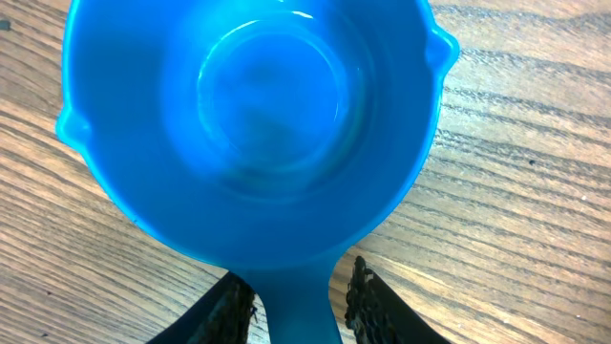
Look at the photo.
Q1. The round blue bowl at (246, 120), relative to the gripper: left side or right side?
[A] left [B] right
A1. A

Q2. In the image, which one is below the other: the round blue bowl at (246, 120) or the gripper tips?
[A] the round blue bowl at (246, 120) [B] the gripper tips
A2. B

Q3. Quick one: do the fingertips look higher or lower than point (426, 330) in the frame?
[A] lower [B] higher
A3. B

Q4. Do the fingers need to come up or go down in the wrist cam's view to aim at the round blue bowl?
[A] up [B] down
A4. A

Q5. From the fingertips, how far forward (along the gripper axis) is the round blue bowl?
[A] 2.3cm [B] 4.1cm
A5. B

